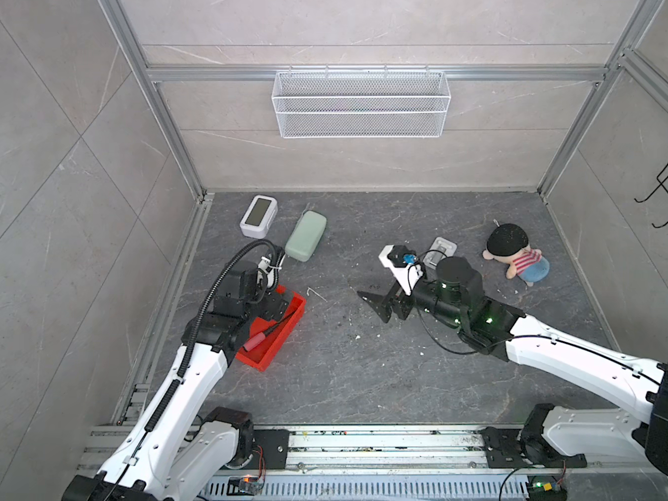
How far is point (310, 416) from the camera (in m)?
0.79
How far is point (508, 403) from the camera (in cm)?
81.5
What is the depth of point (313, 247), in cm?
105.9
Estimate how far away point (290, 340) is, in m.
0.90
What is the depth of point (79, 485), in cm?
38.7
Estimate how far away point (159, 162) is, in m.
1.06
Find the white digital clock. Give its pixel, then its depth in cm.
(261, 213), 111.6 cm
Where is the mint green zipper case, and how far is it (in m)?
(301, 245), 1.047 m
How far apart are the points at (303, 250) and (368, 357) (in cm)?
34.2
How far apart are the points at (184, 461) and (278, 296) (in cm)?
29.5
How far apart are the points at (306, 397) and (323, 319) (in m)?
0.19
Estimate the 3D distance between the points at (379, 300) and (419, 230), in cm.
51.8
